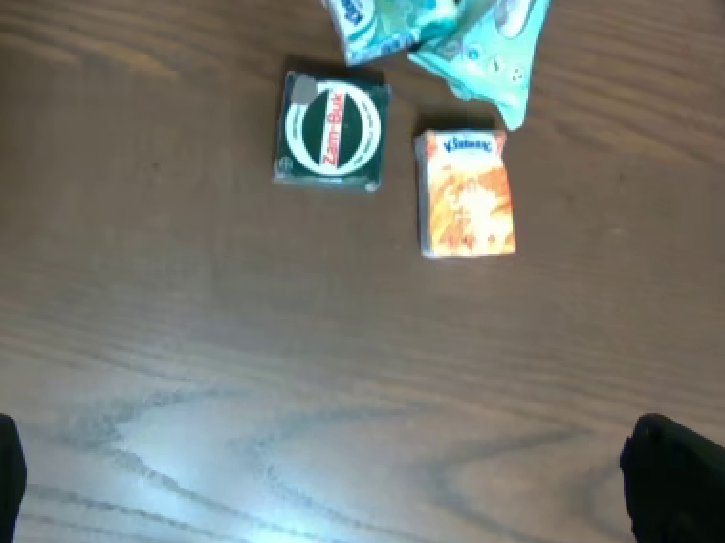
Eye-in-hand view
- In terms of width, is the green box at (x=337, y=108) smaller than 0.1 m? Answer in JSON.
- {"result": true}
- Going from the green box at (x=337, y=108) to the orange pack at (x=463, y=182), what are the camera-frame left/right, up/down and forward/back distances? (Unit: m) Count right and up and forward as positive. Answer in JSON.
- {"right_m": 0.072, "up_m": -0.044, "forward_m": -0.006}
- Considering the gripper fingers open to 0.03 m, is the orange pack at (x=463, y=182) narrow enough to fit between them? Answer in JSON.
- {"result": false}
